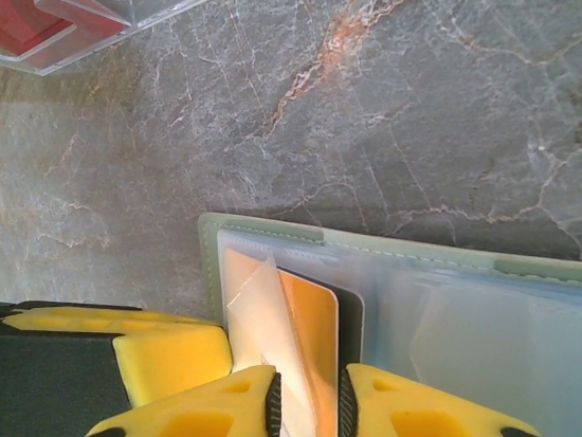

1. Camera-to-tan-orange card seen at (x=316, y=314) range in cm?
about 11.5 centimetres
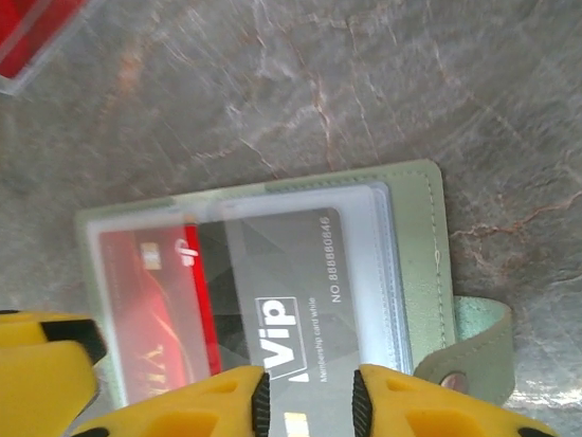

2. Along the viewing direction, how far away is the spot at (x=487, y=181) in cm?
about 11.4 centimetres
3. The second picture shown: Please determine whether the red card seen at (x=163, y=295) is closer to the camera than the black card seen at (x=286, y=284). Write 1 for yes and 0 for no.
0
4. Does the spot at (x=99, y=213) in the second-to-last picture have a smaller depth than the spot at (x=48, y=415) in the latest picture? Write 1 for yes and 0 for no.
0
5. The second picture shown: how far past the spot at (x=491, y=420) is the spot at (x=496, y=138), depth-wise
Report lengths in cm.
about 4.9 centimetres
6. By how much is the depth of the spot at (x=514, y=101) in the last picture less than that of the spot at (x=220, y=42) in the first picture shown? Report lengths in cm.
2.0 centimetres
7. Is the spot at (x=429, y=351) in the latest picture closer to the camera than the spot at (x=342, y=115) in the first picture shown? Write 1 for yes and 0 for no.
0
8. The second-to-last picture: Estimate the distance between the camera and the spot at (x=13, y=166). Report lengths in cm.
about 27.5 centimetres
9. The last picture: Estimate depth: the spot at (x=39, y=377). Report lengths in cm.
about 9.8 centimetres
